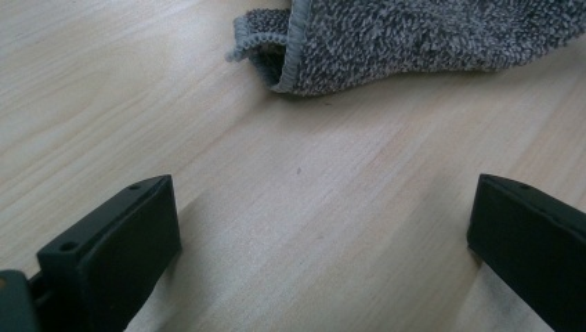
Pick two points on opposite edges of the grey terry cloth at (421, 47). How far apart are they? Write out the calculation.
True size: about 11.8 cm
Edge pixels: (235, 47), (556, 47)
Apparent size = 556 - 235 = 321 px
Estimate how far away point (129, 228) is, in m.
0.064
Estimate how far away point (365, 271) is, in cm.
9.3
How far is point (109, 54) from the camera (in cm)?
13.3
